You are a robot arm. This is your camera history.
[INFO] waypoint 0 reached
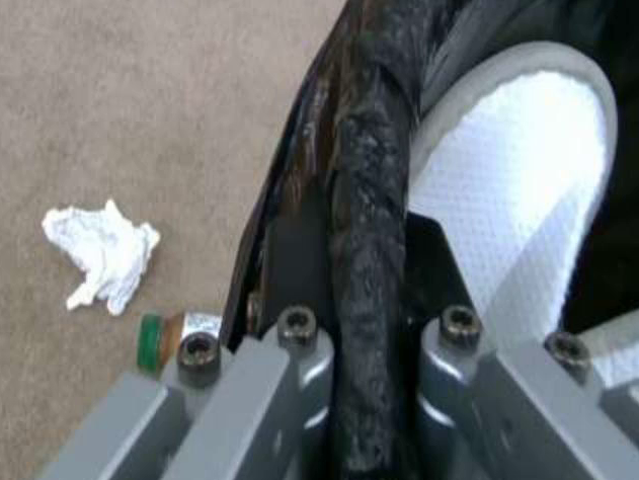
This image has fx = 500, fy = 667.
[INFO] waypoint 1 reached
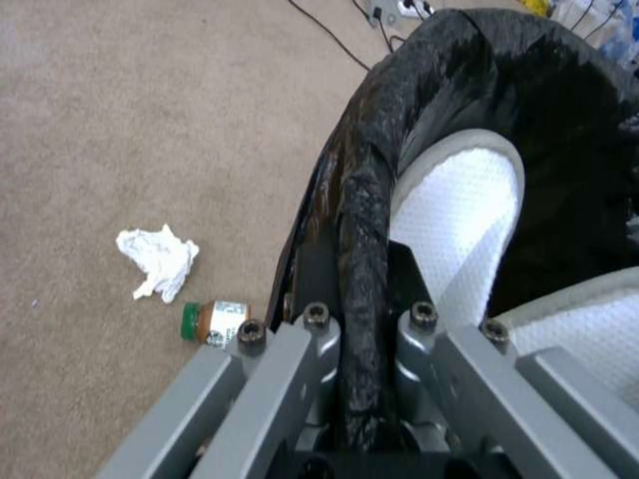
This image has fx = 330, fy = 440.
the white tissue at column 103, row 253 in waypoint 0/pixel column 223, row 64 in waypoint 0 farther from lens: pixel column 223, row 64 in waypoint 0
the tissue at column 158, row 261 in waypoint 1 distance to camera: 49.4 centimeters
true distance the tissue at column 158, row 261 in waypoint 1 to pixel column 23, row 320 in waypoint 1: 16.8 centimeters
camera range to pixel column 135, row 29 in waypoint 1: 82.7 centimeters
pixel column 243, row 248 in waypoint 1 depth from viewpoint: 57.9 centimeters
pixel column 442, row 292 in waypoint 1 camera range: 18.5 centimeters
